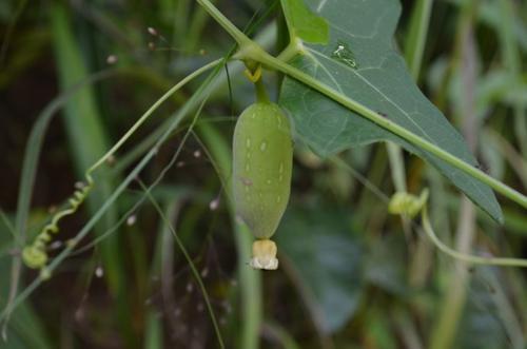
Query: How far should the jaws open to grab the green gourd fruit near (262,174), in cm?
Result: About 1.5 cm across.
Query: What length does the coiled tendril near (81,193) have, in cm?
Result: I'd guess 8.9 cm.
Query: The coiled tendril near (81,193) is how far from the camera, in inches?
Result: It's roughly 15.6 in from the lens.
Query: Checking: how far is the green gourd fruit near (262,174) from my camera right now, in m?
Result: Maybe 0.326 m.
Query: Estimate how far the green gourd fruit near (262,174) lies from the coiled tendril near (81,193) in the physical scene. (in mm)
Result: About 90 mm apart.
